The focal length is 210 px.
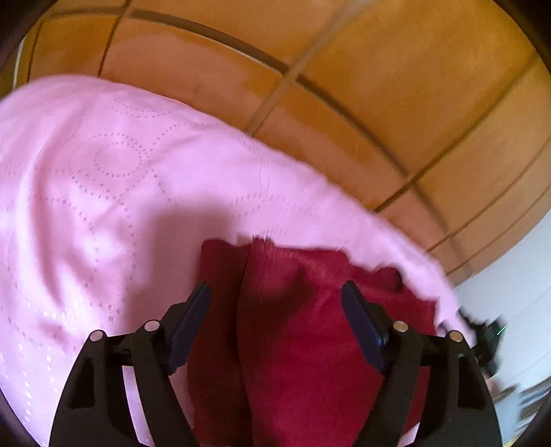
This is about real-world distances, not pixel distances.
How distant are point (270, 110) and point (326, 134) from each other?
123mm

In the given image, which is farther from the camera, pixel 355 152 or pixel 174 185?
pixel 355 152

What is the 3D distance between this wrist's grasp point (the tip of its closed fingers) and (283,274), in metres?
0.063

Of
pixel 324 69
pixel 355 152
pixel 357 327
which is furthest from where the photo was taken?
pixel 355 152

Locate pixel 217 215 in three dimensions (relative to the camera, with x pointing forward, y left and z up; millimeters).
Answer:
(211, 56, 13)

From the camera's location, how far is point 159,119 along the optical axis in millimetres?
227

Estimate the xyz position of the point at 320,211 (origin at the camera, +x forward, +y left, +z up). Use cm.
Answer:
(32.5, -7.6, 2.7)

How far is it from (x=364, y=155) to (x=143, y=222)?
0.437m

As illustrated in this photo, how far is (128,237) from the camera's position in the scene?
0.463 ft

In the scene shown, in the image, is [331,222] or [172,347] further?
[331,222]

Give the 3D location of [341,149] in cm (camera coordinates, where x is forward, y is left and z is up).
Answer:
(41.3, -14.7, 16.9)

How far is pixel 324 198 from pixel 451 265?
945 millimetres

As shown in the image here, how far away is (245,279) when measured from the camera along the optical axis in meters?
0.171

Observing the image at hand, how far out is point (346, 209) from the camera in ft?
1.244

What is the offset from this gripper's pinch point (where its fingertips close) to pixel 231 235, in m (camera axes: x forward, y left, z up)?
(0.079, 0.040, 0.028)

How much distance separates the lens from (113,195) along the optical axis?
149 mm

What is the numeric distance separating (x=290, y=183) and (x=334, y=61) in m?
0.242

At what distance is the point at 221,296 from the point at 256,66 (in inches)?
14.18

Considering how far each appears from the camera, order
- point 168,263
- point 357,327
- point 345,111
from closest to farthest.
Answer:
1. point 357,327
2. point 168,263
3. point 345,111

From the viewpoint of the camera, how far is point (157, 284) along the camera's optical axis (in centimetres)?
13.9

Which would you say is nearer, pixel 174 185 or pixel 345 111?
pixel 174 185

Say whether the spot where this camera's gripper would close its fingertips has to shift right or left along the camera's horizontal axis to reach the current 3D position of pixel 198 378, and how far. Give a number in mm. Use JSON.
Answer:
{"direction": "left", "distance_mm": 51}

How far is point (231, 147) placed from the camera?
0.279 meters

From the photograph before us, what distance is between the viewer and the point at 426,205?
506 millimetres

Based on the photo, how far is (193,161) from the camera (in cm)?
22.7

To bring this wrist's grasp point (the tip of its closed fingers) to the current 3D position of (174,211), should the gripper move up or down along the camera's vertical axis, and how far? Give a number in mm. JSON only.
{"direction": "up", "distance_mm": 50}

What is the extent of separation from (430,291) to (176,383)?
0.661m
